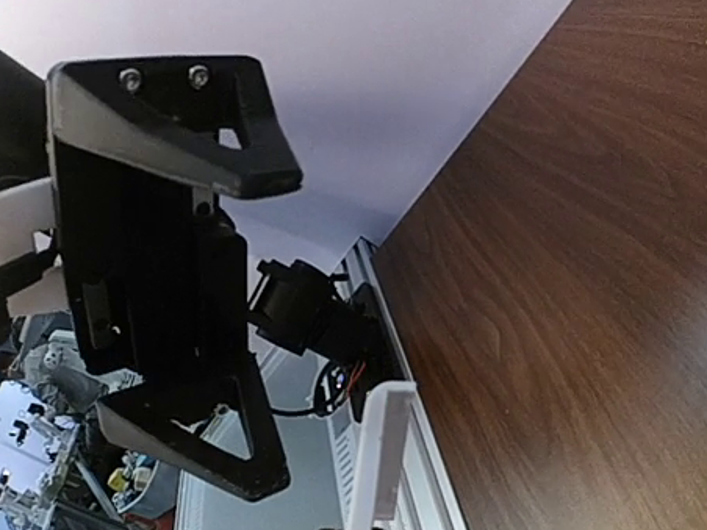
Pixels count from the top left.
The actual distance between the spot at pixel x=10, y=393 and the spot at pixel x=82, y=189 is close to 447 centimetres.
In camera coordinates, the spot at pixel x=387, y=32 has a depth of 63 centimetres.
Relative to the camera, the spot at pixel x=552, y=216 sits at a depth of 45 centimetres.
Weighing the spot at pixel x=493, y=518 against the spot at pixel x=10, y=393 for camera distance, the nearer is the spot at pixel x=493, y=518.
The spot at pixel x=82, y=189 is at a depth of 14 centimetres.
